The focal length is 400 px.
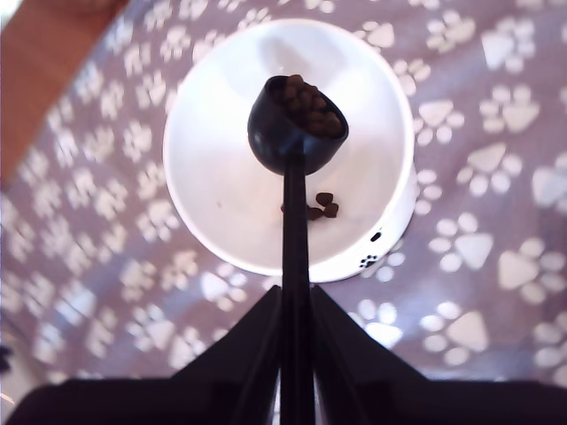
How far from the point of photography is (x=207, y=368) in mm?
81

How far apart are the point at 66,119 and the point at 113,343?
226 mm

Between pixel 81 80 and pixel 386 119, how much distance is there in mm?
332

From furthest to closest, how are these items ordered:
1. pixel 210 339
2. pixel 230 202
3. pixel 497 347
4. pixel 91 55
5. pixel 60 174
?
pixel 91 55, pixel 60 174, pixel 210 339, pixel 230 202, pixel 497 347

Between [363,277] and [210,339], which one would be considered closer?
[363,277]

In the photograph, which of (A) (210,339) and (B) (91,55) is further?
(B) (91,55)

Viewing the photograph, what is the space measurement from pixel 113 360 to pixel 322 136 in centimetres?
23.1

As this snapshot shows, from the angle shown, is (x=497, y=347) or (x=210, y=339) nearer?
(x=497, y=347)

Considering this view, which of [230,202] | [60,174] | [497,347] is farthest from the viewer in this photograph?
[60,174]

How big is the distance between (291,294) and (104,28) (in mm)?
412

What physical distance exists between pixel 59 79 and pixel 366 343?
452mm

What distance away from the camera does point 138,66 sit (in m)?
0.374

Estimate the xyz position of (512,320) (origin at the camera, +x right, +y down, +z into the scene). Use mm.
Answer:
(114, 54, 206)

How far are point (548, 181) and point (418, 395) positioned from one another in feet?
0.680

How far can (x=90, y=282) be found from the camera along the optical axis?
0.324m

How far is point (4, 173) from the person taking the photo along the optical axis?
0.408 meters

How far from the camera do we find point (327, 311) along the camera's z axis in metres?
0.109

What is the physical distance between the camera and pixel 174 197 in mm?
217

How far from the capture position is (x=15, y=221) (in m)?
0.380

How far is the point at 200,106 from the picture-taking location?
22.6cm

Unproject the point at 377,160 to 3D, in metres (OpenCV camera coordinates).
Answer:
(0.046, -0.028, 0.209)

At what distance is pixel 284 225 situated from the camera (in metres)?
0.148

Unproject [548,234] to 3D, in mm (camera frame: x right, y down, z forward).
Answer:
(136, 10, 211)
